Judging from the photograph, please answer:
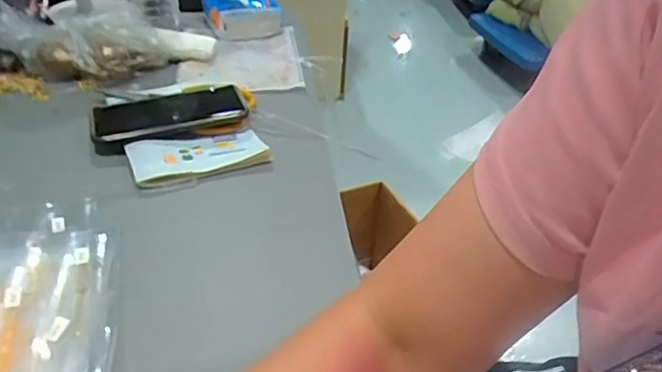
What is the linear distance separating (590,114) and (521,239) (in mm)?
60

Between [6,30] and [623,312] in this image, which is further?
[6,30]

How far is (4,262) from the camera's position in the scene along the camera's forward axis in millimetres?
471

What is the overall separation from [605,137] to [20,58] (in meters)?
0.757

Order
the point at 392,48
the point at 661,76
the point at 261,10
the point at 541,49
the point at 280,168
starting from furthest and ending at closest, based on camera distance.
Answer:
1. the point at 392,48
2. the point at 541,49
3. the point at 261,10
4. the point at 280,168
5. the point at 661,76

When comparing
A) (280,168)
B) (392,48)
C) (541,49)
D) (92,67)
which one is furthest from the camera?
(392,48)

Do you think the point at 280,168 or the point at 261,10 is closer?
the point at 280,168

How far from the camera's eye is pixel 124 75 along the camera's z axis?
75.7 centimetres

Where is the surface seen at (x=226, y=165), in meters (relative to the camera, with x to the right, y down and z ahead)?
(-0.107, -0.021, 0.588)

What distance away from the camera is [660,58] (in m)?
0.202

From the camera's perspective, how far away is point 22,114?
662 millimetres

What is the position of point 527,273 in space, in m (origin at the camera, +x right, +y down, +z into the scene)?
(0.087, 0.039, 0.255)

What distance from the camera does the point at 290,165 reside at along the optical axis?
629 millimetres

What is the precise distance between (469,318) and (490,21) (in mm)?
2305

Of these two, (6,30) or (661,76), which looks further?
(6,30)

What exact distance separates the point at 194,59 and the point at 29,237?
37.1cm

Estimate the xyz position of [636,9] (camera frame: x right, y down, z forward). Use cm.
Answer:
(11.4, -6.6, 21.3)

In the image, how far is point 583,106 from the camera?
0.229m

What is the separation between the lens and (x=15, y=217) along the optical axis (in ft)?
1.717

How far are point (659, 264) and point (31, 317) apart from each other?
40.3cm

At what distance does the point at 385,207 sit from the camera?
129.3 cm

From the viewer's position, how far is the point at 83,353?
0.399 meters

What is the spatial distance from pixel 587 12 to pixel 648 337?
0.444 feet
